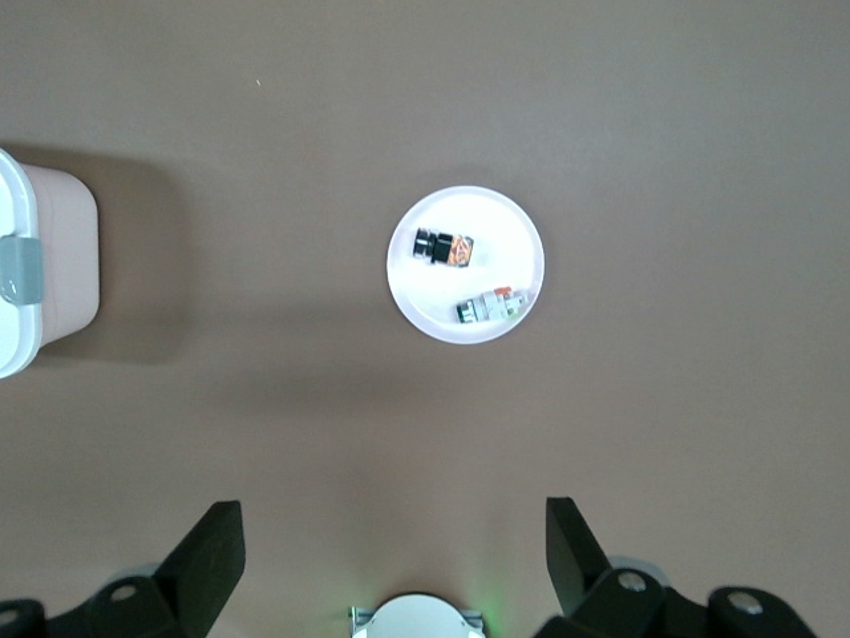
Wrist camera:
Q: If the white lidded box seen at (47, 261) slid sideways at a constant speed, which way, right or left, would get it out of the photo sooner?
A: left
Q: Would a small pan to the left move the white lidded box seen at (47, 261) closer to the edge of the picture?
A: no
